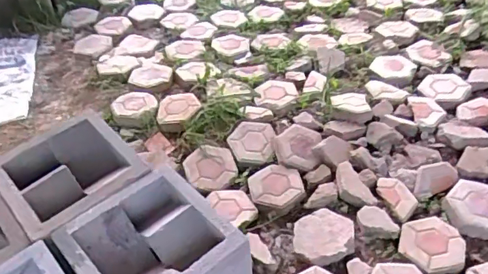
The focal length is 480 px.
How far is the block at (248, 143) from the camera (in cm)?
198.2
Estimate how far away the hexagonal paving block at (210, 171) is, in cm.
188.9
